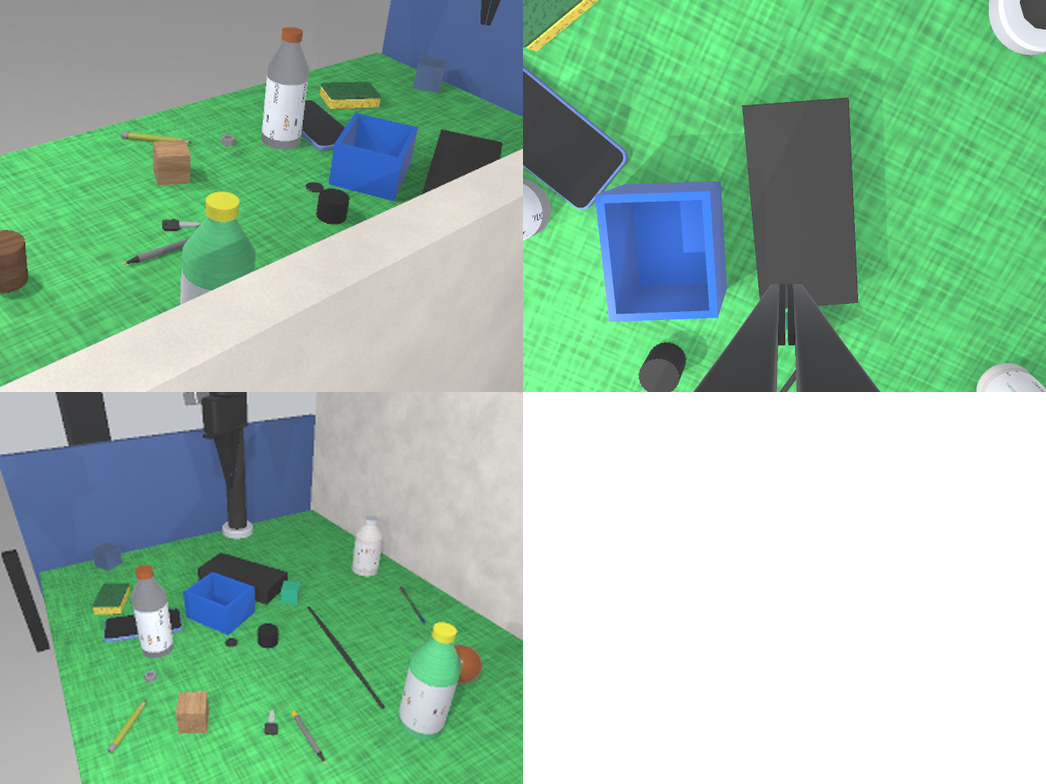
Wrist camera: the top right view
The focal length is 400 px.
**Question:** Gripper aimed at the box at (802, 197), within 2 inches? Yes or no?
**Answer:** Yes.

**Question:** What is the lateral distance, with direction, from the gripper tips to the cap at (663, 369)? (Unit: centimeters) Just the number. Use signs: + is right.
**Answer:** -12.2

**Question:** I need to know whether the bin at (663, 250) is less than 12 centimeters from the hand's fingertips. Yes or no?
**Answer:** No.

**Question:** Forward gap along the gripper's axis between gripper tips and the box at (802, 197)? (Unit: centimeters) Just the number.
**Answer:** 20.1

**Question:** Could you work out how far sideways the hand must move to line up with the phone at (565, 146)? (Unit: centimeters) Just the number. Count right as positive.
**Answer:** -21.1

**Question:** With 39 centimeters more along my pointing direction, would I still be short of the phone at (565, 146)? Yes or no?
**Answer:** No.

